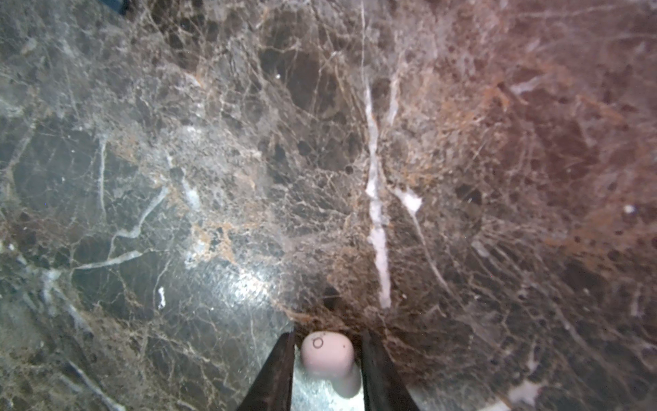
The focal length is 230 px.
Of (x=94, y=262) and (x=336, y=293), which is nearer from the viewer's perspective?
(x=336, y=293)

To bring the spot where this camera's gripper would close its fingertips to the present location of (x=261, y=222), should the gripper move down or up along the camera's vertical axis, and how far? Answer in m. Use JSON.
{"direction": "up", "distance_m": 0.046}

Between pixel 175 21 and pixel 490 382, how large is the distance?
0.662ft

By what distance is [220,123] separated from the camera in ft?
0.351

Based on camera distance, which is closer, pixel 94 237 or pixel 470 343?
pixel 470 343

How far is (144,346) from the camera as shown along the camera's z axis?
118 millimetres

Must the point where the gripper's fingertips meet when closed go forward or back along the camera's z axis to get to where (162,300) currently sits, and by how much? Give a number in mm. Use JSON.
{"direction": "forward", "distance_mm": 21}

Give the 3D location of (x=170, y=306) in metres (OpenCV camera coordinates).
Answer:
(-0.078, 0.044, 0.115)

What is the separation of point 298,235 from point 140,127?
96 millimetres

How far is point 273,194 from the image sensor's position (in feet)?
0.339

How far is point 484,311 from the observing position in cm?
8.9

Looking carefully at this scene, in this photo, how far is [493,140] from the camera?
87 millimetres

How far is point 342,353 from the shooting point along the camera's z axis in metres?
0.090

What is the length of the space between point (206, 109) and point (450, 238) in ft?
0.394

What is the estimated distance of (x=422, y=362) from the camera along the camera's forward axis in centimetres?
9.3

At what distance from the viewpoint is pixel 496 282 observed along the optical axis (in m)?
0.088

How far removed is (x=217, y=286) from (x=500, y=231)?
0.122m

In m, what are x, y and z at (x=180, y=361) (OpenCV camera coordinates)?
(-0.073, 0.069, 0.115)

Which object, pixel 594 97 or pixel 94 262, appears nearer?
pixel 594 97

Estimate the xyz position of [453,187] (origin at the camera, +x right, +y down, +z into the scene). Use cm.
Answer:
(5.0, -0.9, 9.0)

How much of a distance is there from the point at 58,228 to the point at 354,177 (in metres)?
0.164

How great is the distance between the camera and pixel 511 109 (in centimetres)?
8.5

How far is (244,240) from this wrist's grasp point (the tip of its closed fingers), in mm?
54

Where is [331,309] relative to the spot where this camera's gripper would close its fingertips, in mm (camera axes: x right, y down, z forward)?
(3, -12, 5)

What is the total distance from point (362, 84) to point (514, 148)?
6.2cm
